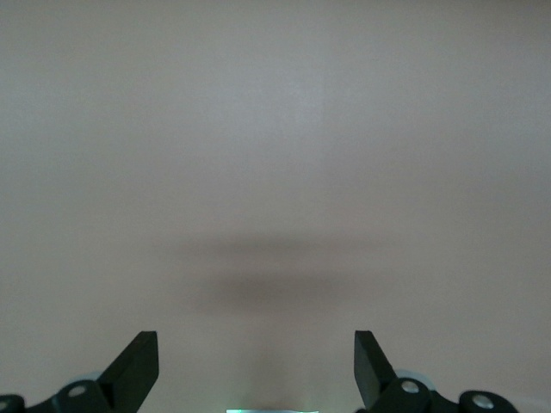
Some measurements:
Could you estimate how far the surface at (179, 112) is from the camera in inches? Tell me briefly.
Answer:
23.8 in, roughly.
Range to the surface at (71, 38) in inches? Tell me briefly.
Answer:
About 23.1 in from the camera.
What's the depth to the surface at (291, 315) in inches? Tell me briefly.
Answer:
Roughly 26.1 in.
